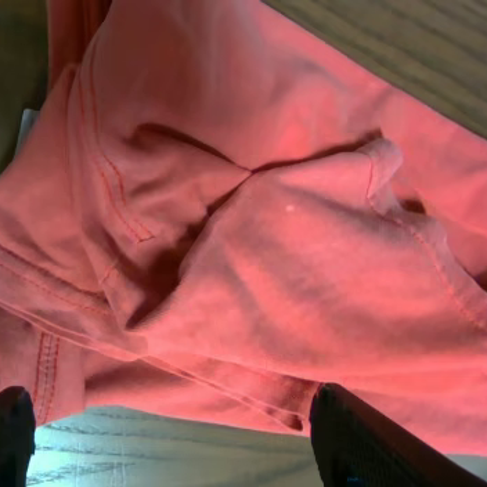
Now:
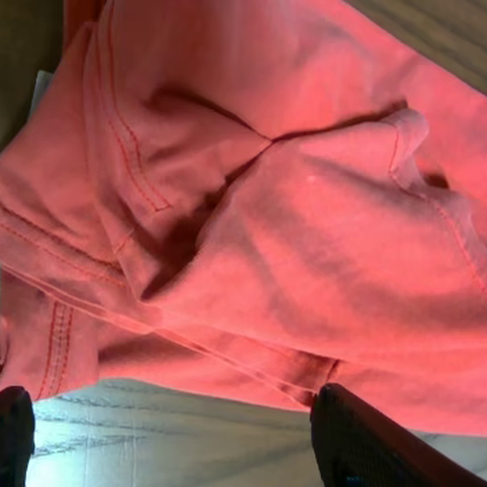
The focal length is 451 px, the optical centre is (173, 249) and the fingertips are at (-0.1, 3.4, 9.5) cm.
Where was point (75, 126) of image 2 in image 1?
[60, 162]
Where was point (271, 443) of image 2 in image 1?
[260, 466]
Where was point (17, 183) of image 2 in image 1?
[4, 217]
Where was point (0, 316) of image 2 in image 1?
out of view
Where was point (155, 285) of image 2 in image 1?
[140, 314]
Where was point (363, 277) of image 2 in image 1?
[343, 302]
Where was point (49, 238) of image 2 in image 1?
[35, 270]
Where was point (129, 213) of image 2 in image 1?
[114, 245]
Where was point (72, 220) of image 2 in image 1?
[58, 253]
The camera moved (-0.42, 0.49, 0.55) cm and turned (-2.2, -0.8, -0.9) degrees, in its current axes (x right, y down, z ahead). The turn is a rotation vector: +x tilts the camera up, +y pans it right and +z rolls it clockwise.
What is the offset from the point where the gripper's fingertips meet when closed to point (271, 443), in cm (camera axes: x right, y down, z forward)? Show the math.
Match in image 1: (260, 466)
Lens distortion: small
With the camera's turn undone = (260, 466) rotated by (2.2, 0.8, 0.9) degrees = (262, 447)
Shift in x = 262 - 271 = -9 px, too small to triangulate
Depth ~ 24.3 cm
Right of the camera = (x - centre x) * depth / focal length = (271 - 173) * 24.3 / 451 = 5.3 cm
Down from the camera = (y - centre y) * depth / focal length = (443 - 249) * 24.3 / 451 = 10.5 cm
Offset = (right, down, depth) - fingertips = (5.3, 10.5, 24.3) - (-0.1, 3.4, 9.5) = (5.4, 7.1, 14.8) cm
Between the fingers? no
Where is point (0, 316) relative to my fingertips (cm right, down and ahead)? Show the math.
Match in image 1: out of view, so can't triangulate
Depth ~ 16.7 cm
Right of the camera = (x - centre x) * depth / focal length = (0 - 173) * 16.7 / 451 = -6.4 cm
Down from the camera = (y - centre y) * depth / focal length = (316 - 249) * 16.7 / 451 = 2.5 cm
Offset = (right, down, depth) - fingertips = (-6.4, 2.5, 16.7) - (-0.1, 3.4, 9.5) = (-6.3, -0.9, 7.2) cm
Between the fingers? no
